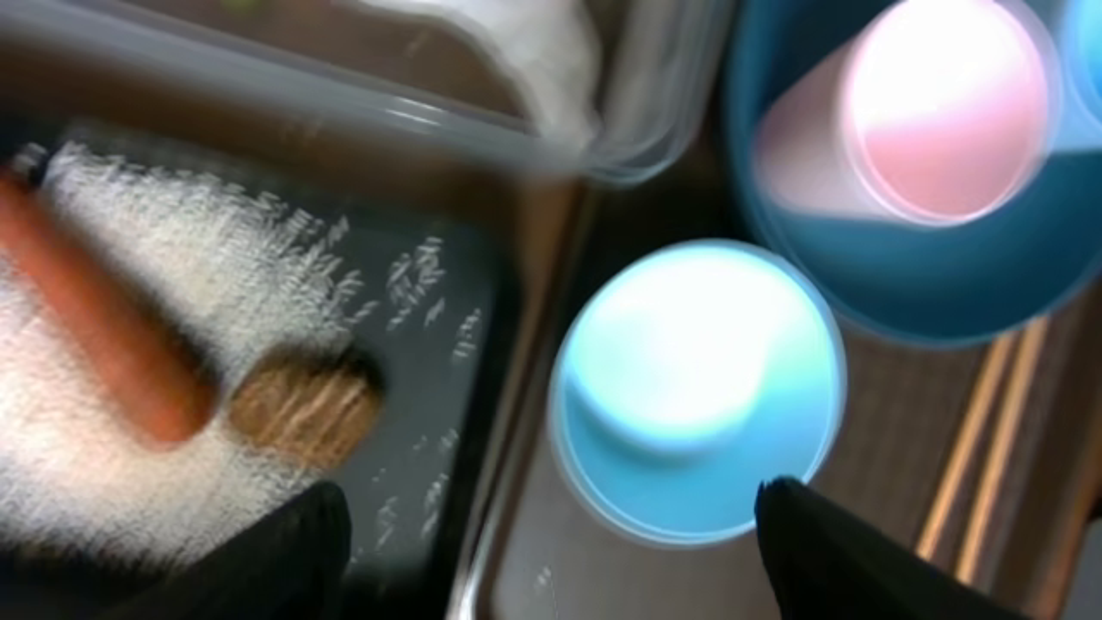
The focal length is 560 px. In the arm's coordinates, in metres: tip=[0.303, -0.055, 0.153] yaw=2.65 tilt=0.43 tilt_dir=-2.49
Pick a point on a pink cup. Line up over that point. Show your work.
Pink cup: at (904, 135)
Where the gripper would land: (485, 361)
Error right in the image ≈ 0.141 m
Error up in the image ≈ 0.092 m
Image right, in the arm's axes = (cos(yaw), sin(yaw)) = (cos(2.65), sin(2.65)) = (-0.882, 0.472)
Image up, in the arm's axes = (-sin(yaw), cos(yaw)) = (-0.472, -0.882)
Move = error right · image right + error up · image up = 0.141 · (-0.882, 0.472) + 0.092 · (-0.472, -0.882) = (-0.168, -0.015) m
Target = tip + move = (0.303, -0.055) + (-0.168, -0.015) = (0.135, -0.070) m
Distance to move = √((-0.168)² + (-0.015)²) = 0.169 m
Already lined up (within 0.02 m)? 0.169 ≥ 0.02, so no
